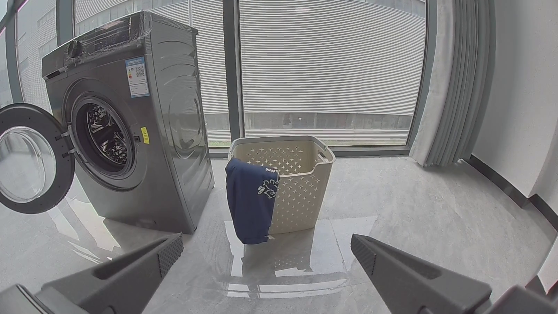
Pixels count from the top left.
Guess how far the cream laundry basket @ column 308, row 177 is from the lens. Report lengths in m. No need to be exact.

0.60

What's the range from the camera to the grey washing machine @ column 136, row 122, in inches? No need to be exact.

19

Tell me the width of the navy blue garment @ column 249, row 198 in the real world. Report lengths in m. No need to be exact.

0.16

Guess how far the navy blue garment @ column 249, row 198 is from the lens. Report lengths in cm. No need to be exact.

55

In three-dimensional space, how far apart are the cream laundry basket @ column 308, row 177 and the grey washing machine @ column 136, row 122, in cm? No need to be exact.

58

